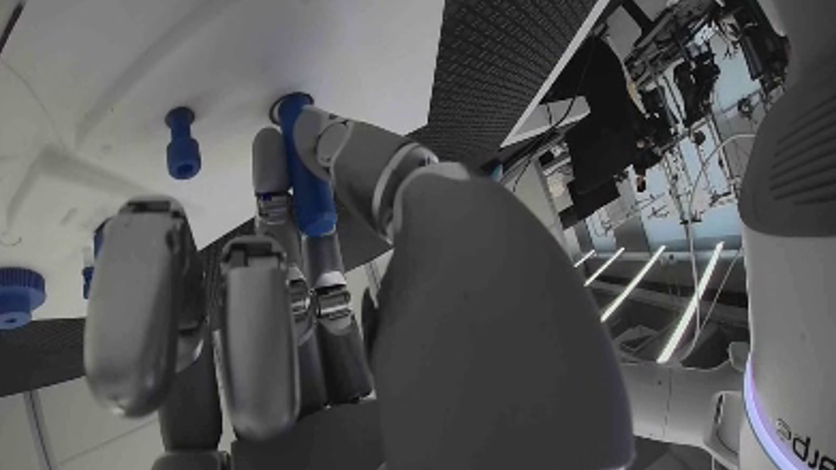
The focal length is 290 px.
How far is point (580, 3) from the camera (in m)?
0.15
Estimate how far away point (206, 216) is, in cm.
18.6
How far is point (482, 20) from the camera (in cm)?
14.6
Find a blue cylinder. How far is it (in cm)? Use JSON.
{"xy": [182, 152], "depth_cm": 8.8}
